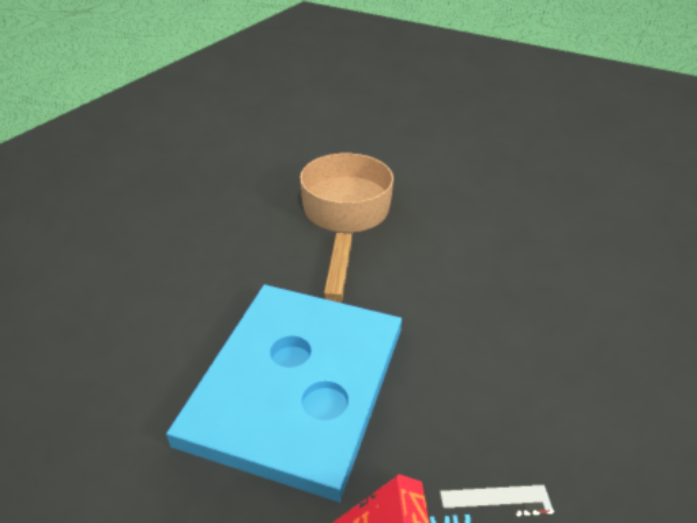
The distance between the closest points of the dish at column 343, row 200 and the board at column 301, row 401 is 77 mm.
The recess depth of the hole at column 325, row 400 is 6 mm.
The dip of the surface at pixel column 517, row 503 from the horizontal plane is 0°.
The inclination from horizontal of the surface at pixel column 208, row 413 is 0°.
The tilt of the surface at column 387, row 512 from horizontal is 55°.
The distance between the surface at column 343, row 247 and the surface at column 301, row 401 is 127 mm.
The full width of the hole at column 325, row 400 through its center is 23 mm.
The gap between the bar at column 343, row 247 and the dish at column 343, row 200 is 10 mm.
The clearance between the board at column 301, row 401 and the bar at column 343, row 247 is 9 mm.
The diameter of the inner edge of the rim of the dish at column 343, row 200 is 65 mm.
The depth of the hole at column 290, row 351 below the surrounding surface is 9 mm.
